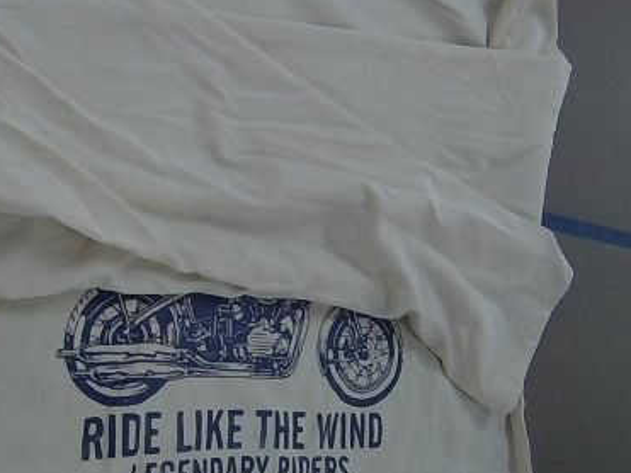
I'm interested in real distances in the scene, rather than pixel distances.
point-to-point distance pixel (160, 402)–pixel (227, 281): 0.059 metres.
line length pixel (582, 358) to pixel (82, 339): 0.318 metres.
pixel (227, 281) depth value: 0.341 metres.
